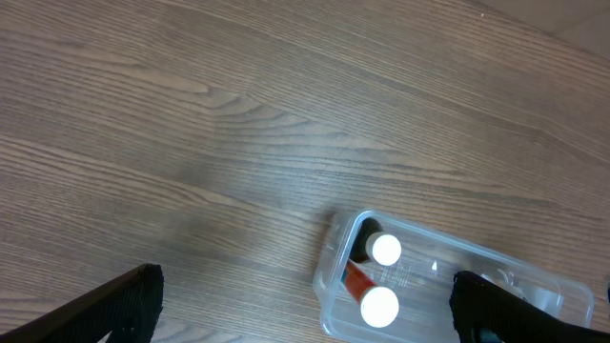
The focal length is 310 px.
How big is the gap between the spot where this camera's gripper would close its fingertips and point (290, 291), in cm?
32.0

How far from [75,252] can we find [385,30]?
47.7cm

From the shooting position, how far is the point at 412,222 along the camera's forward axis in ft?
1.319

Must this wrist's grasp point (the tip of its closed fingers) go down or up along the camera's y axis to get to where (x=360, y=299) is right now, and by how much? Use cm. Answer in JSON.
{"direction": "down", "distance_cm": 7.8}

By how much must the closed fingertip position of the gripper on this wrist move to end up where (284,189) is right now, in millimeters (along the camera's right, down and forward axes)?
(-27, -13, 300)

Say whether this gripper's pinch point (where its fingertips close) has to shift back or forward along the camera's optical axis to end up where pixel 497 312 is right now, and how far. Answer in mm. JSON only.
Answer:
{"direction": "back", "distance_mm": 22}

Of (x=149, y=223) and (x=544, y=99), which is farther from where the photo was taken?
(x=544, y=99)

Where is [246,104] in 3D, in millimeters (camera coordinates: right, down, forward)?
(-76, -86, 389)

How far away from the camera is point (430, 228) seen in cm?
43.3

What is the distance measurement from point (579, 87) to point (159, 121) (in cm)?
63.6

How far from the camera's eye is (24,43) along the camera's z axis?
1.124 feet

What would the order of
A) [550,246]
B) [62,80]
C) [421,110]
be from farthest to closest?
1. [550,246]
2. [421,110]
3. [62,80]

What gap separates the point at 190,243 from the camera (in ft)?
1.214

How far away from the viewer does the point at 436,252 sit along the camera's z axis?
0.436m

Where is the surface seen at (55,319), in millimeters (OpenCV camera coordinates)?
(-49, 29, 60)

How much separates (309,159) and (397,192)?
0.435ft

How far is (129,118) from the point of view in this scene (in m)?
0.361

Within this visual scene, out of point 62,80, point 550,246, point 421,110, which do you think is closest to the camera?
point 62,80

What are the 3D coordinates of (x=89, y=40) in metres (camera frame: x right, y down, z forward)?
(-0.253, -0.154, 0.355)

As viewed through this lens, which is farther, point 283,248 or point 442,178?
point 442,178

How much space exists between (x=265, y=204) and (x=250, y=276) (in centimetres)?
9.1

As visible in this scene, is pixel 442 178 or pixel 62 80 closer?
pixel 62 80

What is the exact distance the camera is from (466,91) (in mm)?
454

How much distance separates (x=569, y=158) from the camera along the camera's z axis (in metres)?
0.488

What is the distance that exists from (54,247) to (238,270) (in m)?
0.204

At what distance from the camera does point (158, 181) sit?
0.365 metres

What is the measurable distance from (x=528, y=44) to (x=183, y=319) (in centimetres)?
63.1
